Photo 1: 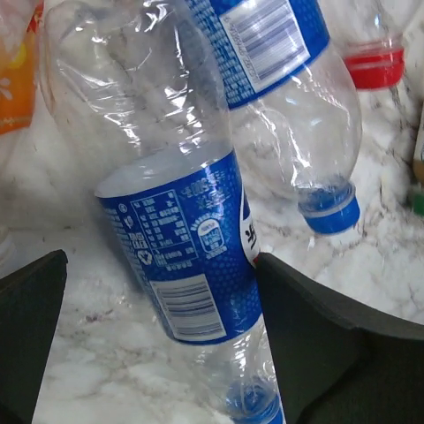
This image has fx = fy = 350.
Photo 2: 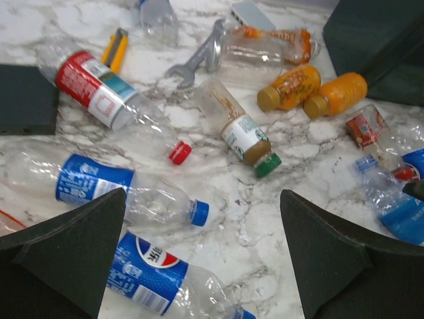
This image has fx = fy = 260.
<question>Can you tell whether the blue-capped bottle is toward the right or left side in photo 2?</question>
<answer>left</answer>
